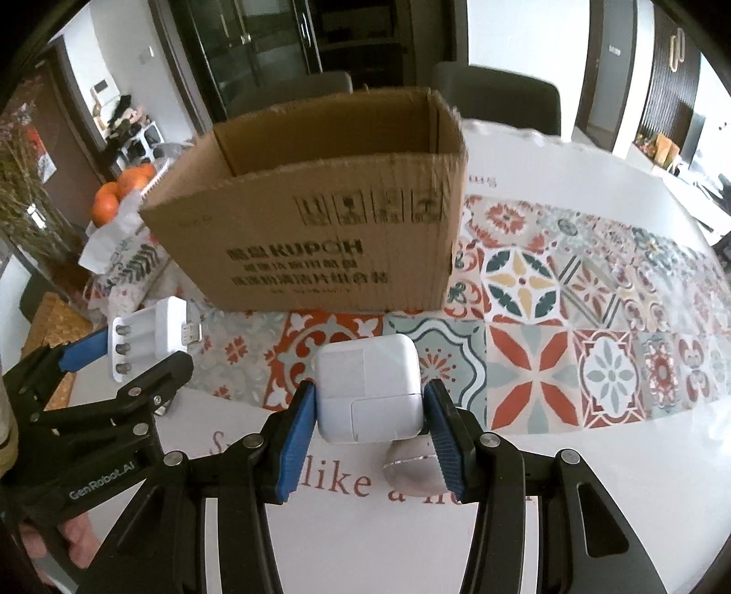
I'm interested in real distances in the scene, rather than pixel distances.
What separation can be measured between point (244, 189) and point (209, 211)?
0.116ft

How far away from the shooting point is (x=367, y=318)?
253 millimetres

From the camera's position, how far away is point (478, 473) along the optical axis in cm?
6.5

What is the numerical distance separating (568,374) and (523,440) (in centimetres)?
7.4

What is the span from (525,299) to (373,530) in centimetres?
24.2

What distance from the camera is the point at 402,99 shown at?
199mm

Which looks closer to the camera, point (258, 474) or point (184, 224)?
point (258, 474)

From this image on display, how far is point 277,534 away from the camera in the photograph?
6.43 inches

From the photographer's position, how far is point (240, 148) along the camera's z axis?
0.24 metres

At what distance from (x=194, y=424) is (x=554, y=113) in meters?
0.96

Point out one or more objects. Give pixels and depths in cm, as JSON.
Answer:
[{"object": "patterned tile mat", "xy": [571, 320], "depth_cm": 22.5}]

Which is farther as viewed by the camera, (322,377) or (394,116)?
(394,116)

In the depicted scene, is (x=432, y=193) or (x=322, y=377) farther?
(x=432, y=193)

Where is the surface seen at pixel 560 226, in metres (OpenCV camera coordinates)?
(0.245, -0.114, 0.289)

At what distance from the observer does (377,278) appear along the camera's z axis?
207mm

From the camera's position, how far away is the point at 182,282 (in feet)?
1.03

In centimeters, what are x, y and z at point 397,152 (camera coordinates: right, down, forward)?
(2.8, -16.4, 25.0)

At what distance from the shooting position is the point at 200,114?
1.15 meters
